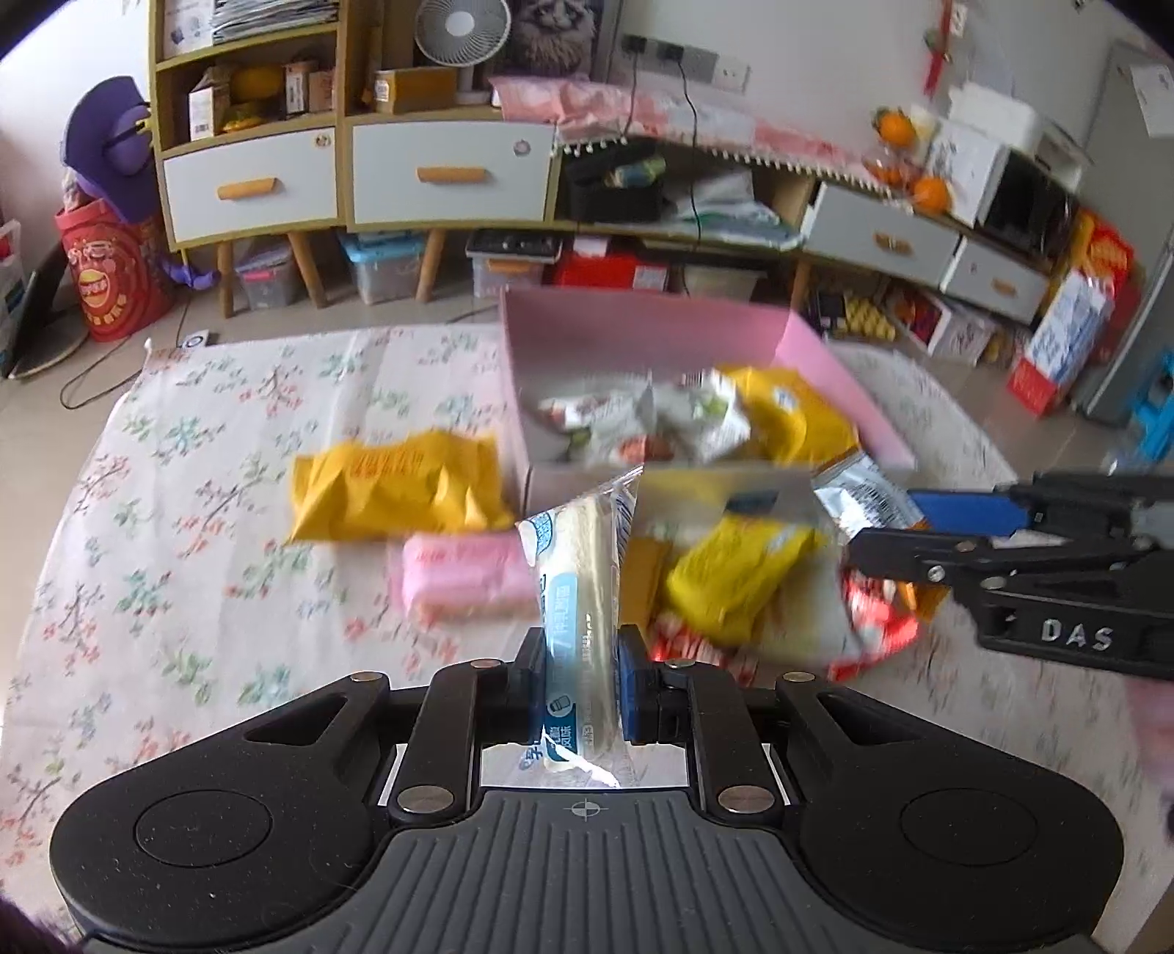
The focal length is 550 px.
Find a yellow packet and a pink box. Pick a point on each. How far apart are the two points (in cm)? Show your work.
Yellow packet: at (438, 481), depth ≈ 25.3 cm
Pink box: at (569, 336), depth ≈ 41.0 cm
Difference in the image plane ≈ 13.2 cm
Depth difference = 41.0 − 25.3 = 15.7 cm
Straight-line distance = √(difference in the image plane² + depth difference²) = √(13.2² + 15.7²) = 20.5 cm
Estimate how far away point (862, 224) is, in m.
1.00
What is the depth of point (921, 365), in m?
1.27
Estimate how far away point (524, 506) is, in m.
0.27
